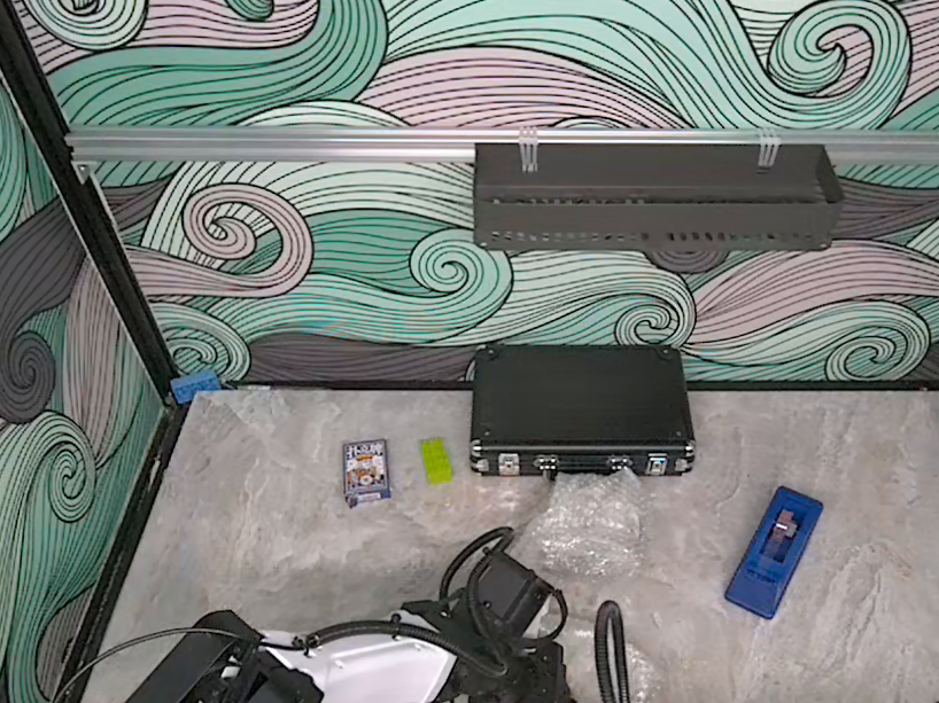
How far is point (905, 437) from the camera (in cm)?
118.1
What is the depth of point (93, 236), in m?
1.054
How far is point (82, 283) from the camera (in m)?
1.055
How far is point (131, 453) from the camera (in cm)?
117.5
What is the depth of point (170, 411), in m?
1.264
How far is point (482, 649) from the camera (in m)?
0.687
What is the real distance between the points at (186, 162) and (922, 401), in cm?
105.3
